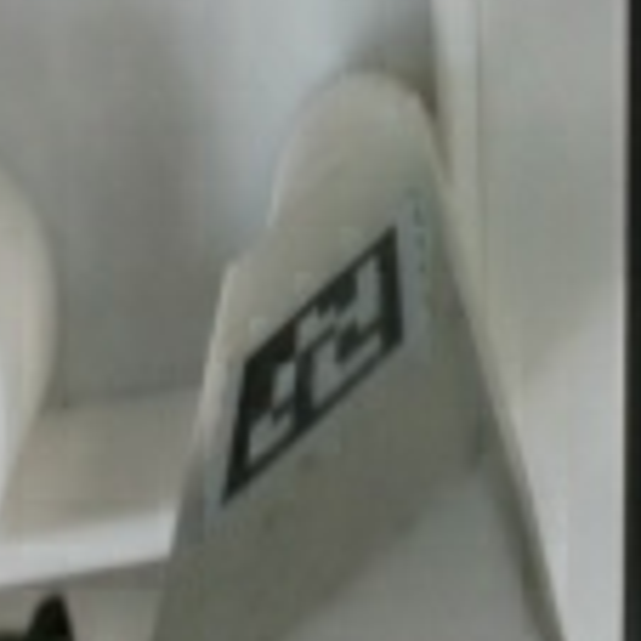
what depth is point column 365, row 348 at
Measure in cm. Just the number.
8.5

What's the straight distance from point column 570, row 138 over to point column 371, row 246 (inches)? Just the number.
1.3

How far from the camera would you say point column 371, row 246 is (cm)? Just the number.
10.0

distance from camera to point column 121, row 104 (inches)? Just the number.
5.7

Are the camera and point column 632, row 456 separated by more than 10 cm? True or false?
True

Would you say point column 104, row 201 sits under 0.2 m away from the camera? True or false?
True

